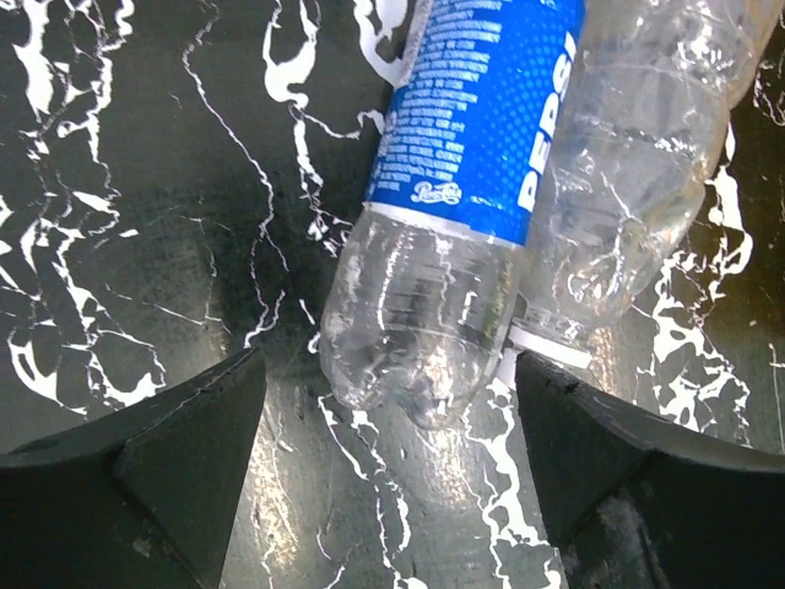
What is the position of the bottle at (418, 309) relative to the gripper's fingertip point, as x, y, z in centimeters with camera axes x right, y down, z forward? (0.9, -1.6, -0.6)
